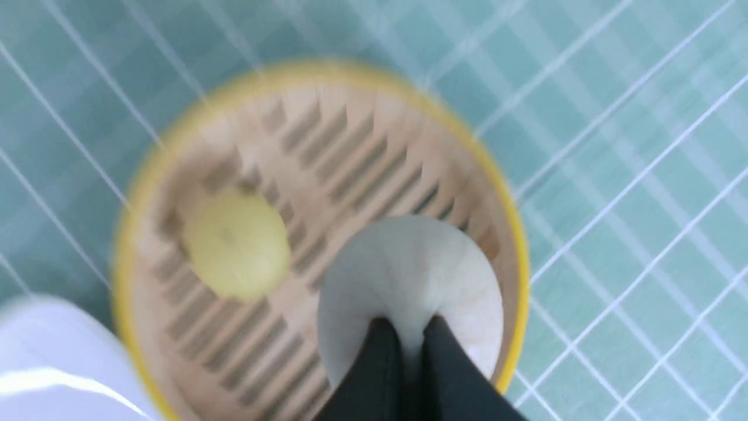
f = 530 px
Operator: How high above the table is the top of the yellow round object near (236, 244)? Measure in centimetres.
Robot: It reaches 6.4 cm.
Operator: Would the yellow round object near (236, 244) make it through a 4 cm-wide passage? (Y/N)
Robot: N
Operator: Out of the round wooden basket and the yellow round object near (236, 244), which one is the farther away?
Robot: The round wooden basket is the farther one.
